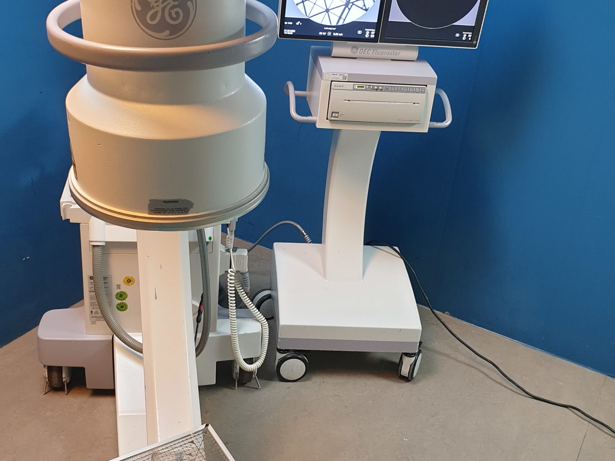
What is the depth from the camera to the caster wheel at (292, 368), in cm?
277.4
